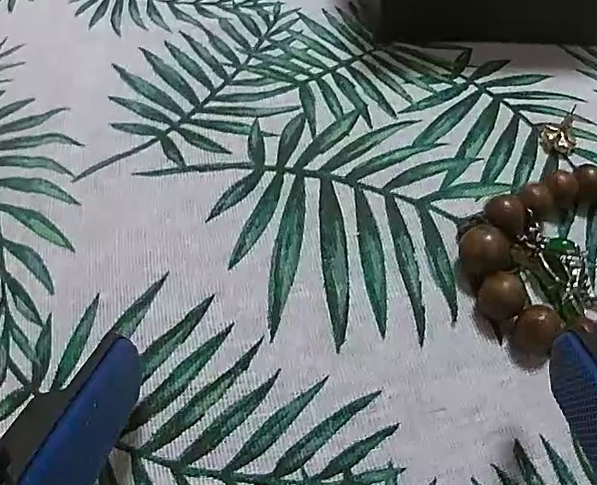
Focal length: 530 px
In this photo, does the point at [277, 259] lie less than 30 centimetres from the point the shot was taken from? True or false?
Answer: true
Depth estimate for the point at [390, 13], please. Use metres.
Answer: approximately 0.203 metres
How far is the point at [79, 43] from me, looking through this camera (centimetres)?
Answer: approximately 21.1 centimetres
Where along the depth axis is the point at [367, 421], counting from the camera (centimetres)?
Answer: approximately 13.0 centimetres
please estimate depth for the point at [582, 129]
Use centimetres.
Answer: approximately 19.4 centimetres
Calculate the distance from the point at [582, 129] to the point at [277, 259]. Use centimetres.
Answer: approximately 14.0 centimetres
